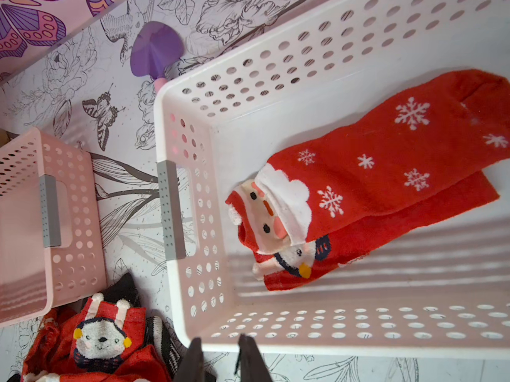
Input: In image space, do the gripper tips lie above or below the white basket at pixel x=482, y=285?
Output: below
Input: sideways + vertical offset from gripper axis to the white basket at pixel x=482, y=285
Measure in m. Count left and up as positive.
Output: (-0.188, -0.044)
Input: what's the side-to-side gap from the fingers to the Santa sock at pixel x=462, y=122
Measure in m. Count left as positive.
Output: -0.162
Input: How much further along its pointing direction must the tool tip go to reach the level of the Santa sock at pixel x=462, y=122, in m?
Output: 0.119
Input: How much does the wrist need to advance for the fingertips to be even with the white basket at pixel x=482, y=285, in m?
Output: 0.082
